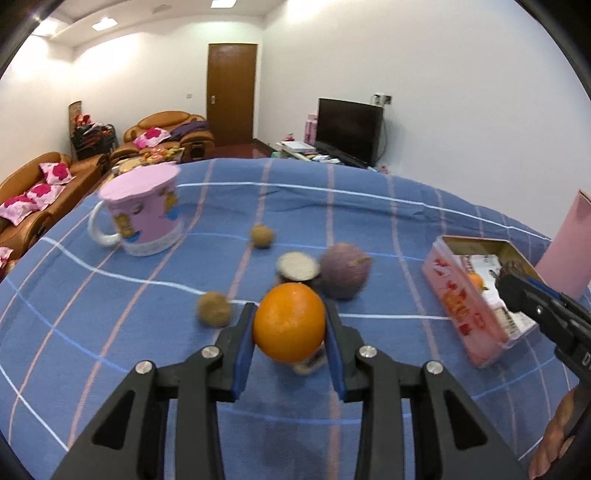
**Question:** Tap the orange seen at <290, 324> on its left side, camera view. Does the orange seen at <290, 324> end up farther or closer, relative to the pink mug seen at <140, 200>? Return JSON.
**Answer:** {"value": "farther"}

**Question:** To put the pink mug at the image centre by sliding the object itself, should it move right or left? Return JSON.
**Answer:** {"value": "right"}

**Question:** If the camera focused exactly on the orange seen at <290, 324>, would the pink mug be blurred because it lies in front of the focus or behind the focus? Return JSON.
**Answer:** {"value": "behind the focus"}

